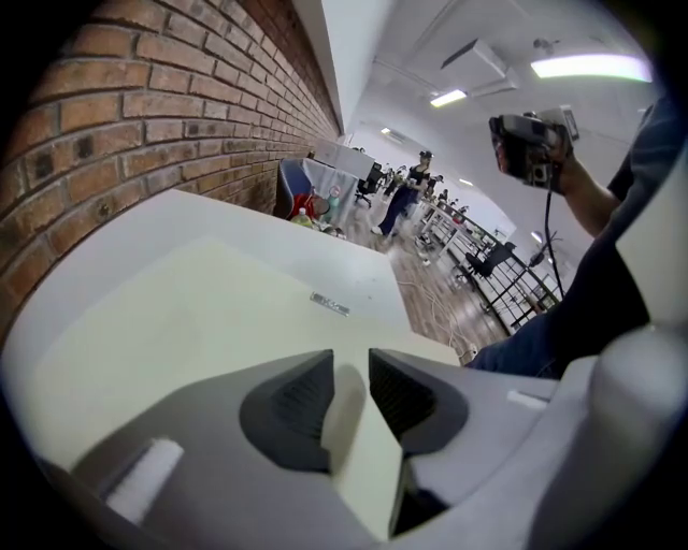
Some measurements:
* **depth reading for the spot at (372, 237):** 8 ft
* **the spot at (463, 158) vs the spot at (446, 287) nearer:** the spot at (446, 287)
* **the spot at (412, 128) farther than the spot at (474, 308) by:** 3 ft
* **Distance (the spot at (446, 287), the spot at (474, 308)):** 2 ft
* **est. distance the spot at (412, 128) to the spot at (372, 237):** 11 ft
